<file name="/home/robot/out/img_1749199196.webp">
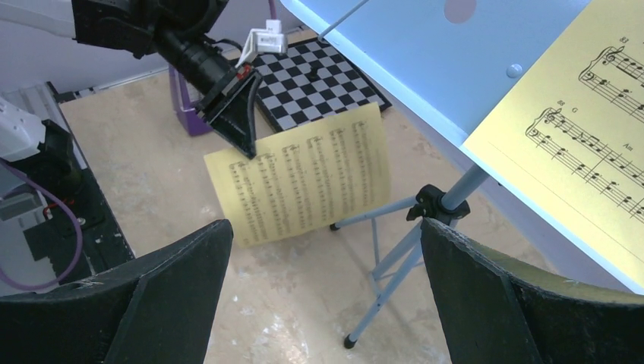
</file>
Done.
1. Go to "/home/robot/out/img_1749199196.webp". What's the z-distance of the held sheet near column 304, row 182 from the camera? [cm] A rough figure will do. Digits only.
54
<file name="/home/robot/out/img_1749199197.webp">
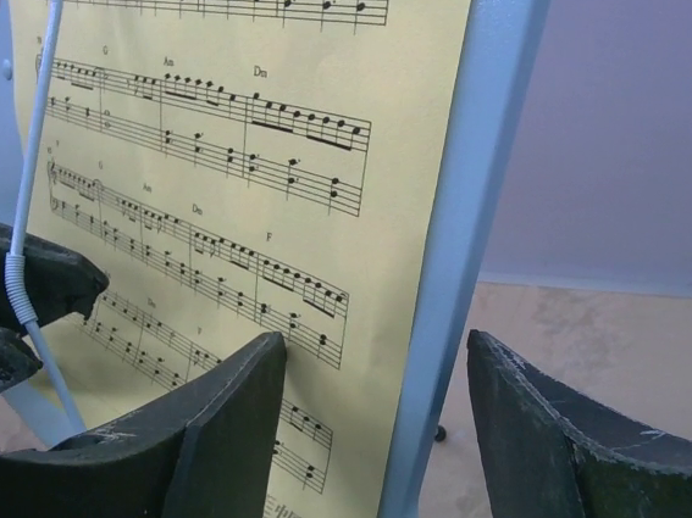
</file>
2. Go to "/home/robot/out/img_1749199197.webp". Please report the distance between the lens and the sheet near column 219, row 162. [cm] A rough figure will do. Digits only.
16
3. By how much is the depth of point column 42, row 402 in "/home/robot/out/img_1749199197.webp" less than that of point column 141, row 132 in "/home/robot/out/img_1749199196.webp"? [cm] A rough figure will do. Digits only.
50
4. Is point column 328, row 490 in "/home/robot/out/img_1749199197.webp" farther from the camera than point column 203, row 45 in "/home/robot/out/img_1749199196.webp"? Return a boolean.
false
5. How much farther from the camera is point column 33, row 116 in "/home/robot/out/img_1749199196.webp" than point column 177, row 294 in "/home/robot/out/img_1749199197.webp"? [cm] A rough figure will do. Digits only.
31
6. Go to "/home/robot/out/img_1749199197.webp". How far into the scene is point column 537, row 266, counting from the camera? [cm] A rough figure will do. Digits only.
78
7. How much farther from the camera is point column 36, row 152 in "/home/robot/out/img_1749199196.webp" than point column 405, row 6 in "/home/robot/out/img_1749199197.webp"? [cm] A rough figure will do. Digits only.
38
